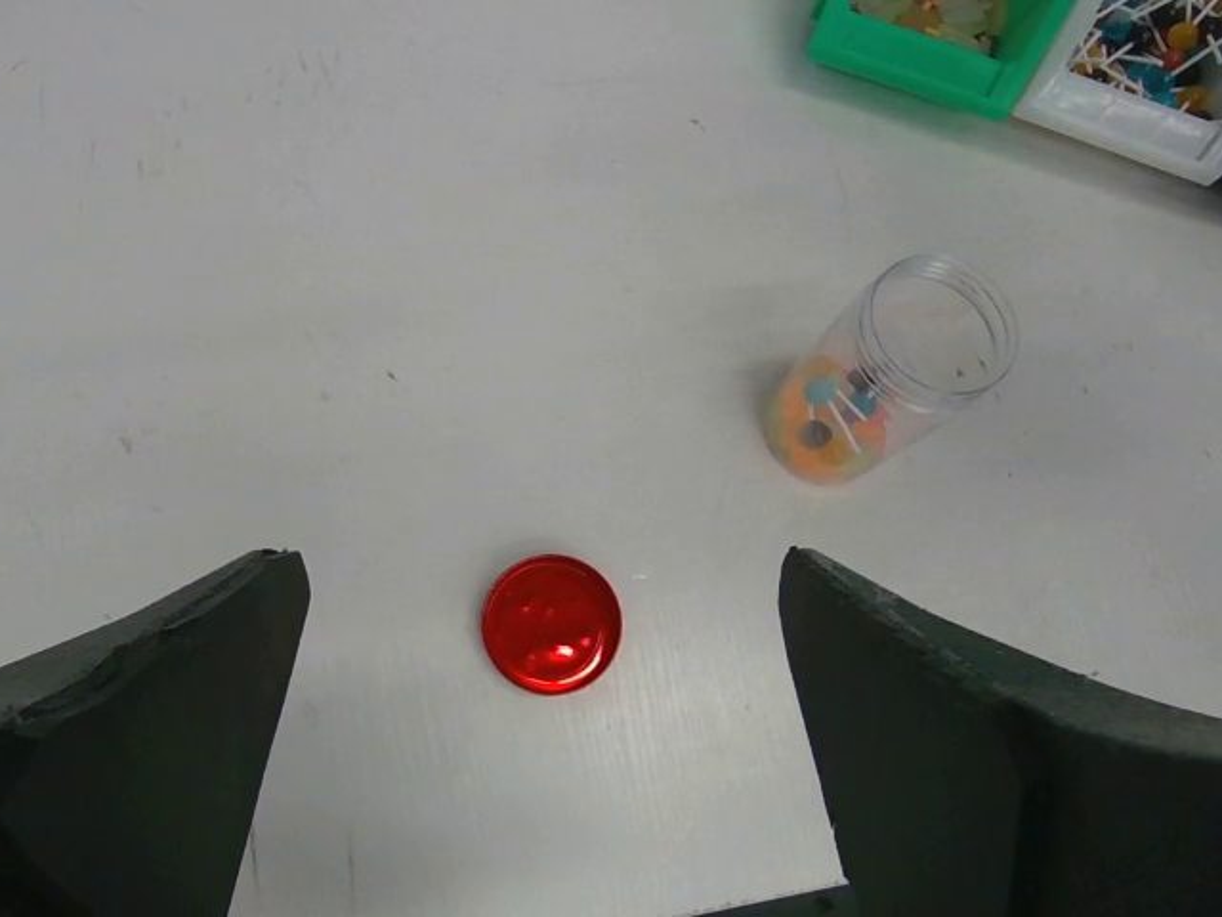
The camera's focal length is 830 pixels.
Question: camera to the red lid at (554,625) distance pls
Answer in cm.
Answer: 38.6 cm.

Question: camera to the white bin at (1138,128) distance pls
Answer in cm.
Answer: 46.3 cm.

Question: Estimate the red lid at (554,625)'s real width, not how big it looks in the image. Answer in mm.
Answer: 63 mm.

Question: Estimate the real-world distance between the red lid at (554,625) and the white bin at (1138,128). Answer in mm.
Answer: 432 mm.

